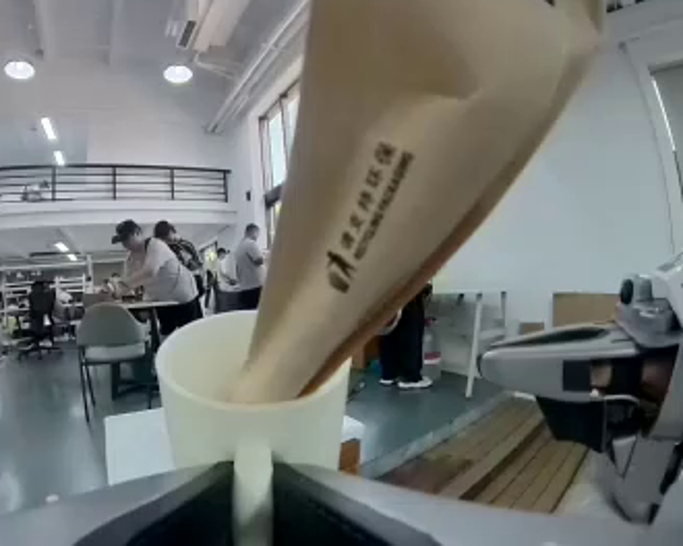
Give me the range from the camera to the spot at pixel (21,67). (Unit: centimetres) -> The camera is 299.7 cm from the spot at pixel (21,67).
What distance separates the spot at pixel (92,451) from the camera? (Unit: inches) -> Approximately 44.1 in.
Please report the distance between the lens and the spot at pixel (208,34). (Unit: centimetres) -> The camera is 457.6 cm from the spot at pixel (208,34).
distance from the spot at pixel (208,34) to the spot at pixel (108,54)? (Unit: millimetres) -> Around 2714 mm.
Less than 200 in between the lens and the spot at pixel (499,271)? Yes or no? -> yes
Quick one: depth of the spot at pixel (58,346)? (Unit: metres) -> The spot at pixel (58,346) sits about 3.645 m away.
